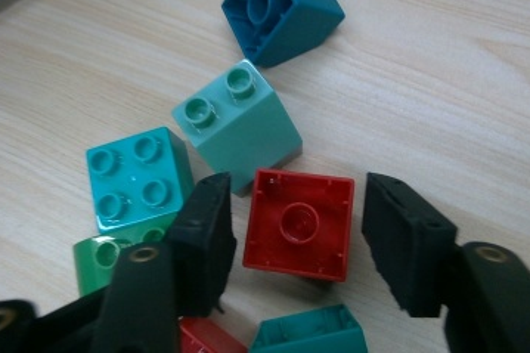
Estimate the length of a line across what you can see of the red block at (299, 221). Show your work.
True size ≈ 3.2 cm
Opposite edges: (294, 273), (305, 175)
Size in pixels = sqrt((305 - 294)^2 + (273 - 175)^2) = 99 px
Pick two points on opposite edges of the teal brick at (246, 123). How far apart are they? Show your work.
True size ≈ 3.2 cm
Opposite edges: (200, 156), (280, 99)
Size in pixels = sqrt((280 - 200)^2 + (156 - 99)^2) = 98 px
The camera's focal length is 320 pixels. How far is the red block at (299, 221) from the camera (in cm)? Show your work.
Depth = focal length * true size / size in pixels = 320 * 3.2 / 99 = 10.3 cm
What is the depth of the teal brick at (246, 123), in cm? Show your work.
Depth = focal length * true size / size in pixels = 320 * 3.2 / 98 = 10.4 cm
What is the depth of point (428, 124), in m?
0.126
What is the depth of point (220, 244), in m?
0.079
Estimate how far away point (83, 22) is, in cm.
14.9
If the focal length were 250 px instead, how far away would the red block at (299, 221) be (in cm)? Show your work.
Depth = focal length * true size / size in pixels = 250 * 3.2 / 99 = 8.1 cm
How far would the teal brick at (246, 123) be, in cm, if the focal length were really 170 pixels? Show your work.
Depth = focal length * true size / size in pixels = 170 * 3.2 / 98 = 5.6 cm
